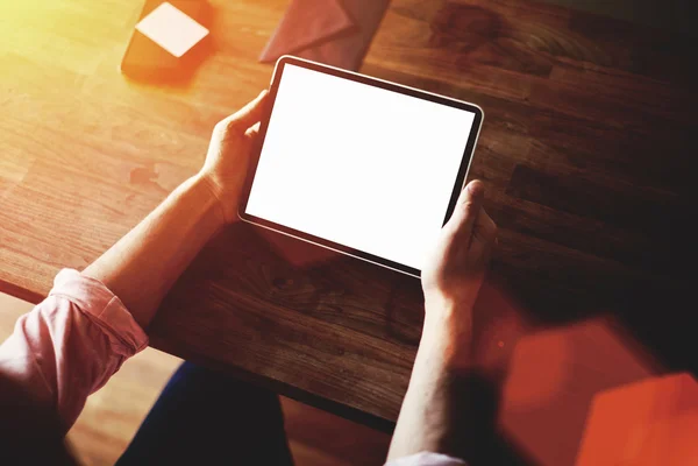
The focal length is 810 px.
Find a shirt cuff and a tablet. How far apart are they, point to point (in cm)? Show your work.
Shirt cuff: at (100, 308), depth ≈ 93.6 cm
Tablet: at (360, 163), depth ≈ 97.1 cm
Difference across the image ≈ 34.5 cm
Depth difference = 97.1 - 93.6 = 3.5 cm
Straight-line distance = √(difference across the image² + depth difference²) = √(34.5² + 3.5²) = 34.7 cm
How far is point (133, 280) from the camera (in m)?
0.970
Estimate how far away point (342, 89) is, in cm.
97.2
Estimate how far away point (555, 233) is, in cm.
101.4
